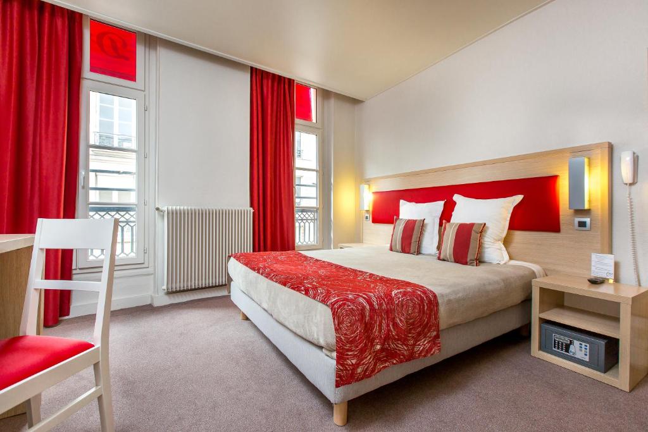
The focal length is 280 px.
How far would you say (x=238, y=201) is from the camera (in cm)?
367

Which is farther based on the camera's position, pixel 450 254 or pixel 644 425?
pixel 450 254

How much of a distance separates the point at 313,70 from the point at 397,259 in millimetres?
2634

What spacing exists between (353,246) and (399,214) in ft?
2.55

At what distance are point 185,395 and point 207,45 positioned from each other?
336cm

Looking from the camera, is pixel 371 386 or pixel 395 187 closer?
pixel 371 386

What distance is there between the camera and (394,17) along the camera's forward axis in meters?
2.65

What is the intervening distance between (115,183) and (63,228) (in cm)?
219

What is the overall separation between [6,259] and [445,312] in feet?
7.63

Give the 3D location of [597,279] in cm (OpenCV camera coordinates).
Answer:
(188, 43, 194)

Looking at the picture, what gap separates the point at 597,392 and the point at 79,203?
14.0ft

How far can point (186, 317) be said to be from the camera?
2.73 m

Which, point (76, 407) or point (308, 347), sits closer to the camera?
point (76, 407)

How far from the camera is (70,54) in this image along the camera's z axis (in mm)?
2750

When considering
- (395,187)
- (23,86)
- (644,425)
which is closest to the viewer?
(644,425)

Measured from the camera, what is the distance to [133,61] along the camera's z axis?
3127 mm

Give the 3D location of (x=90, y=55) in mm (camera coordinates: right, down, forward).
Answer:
(-2386, -1634, 2887)

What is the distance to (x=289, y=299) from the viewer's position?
155 centimetres

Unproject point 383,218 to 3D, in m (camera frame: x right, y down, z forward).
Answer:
(0.86, 0.04, 4.09)

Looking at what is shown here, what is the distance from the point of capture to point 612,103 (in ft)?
7.04

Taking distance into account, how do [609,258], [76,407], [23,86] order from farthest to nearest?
[23,86] → [609,258] → [76,407]

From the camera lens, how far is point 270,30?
287 cm

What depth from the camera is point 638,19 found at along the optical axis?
6.63 feet
